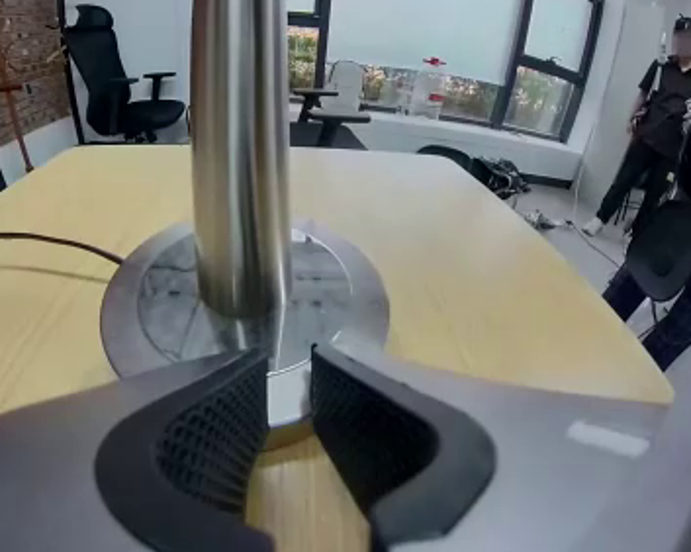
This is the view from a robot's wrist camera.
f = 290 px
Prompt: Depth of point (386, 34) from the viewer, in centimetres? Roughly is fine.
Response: 183 cm.

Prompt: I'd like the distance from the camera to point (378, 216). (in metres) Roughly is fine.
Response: 0.29 m.

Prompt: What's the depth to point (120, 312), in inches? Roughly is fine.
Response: 5 in.

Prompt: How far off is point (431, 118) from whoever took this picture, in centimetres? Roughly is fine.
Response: 221 cm.

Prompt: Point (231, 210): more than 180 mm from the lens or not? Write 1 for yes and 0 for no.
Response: 0

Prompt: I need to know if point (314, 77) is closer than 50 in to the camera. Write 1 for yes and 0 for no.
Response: 0

